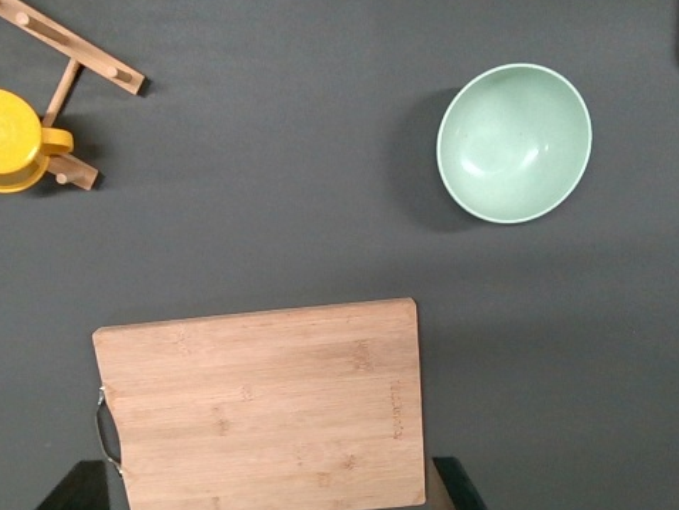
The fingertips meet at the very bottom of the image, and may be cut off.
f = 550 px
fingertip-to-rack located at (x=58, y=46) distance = 18 inches.
